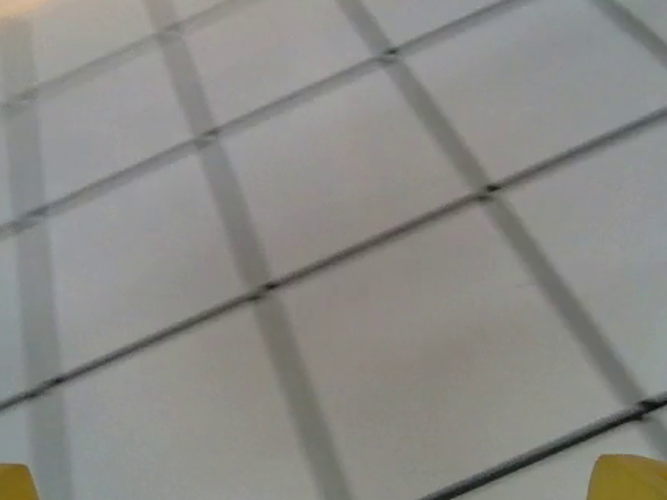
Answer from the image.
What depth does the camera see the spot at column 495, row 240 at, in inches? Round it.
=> ~10 in.
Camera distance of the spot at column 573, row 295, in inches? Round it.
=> ~9 in.
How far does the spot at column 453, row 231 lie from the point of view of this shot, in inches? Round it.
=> ~10 in.
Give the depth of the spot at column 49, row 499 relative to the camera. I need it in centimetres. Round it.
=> ~22 cm.
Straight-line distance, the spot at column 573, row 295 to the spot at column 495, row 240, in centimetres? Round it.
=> ~4 cm.
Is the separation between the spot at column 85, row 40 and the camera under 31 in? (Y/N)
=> Y.
